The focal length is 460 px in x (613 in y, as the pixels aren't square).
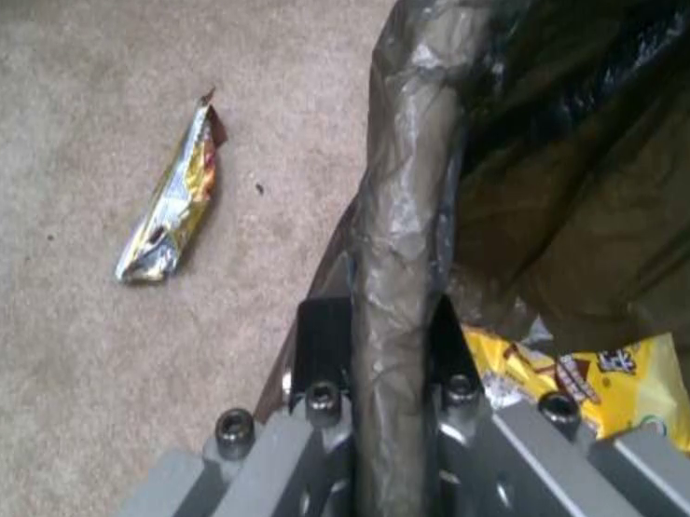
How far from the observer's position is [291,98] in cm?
60.9

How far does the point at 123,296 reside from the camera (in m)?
0.435

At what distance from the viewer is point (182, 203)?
0.459m

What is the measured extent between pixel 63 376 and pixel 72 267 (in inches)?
3.68

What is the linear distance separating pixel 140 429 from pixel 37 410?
8.7 cm

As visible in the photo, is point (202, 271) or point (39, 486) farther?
point (202, 271)

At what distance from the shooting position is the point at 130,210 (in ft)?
1.605

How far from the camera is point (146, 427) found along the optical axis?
373 millimetres

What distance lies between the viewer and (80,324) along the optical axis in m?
0.414

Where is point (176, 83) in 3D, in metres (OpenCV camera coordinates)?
(-0.220, -0.173, 0.604)

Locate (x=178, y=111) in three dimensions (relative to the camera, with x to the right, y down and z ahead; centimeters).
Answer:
(-20.8, -13.9, 57.7)

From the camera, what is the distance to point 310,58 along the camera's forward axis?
0.659 m

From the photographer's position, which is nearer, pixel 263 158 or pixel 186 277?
pixel 186 277

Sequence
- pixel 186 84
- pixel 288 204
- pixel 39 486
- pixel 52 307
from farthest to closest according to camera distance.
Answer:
pixel 186 84, pixel 288 204, pixel 52 307, pixel 39 486

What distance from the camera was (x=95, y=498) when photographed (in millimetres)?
342

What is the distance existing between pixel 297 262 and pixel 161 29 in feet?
1.243

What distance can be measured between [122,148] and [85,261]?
129mm

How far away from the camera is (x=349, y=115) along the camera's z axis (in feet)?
1.974

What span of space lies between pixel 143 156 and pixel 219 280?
0.170 m

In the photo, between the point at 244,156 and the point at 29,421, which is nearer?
the point at 29,421

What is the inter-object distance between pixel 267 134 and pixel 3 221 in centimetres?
29.0

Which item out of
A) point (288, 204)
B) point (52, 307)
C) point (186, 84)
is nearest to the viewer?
point (52, 307)

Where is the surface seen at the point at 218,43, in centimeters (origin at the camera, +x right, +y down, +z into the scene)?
(-17.9, -23.0, 65.7)
